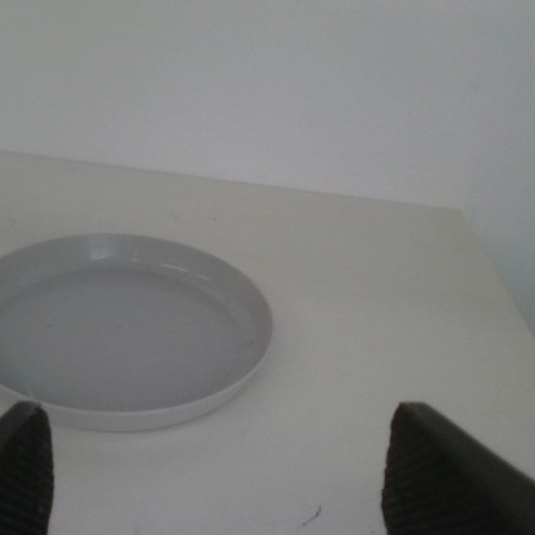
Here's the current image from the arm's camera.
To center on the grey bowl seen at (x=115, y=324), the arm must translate left.
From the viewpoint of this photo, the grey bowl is 41.8 cm away.
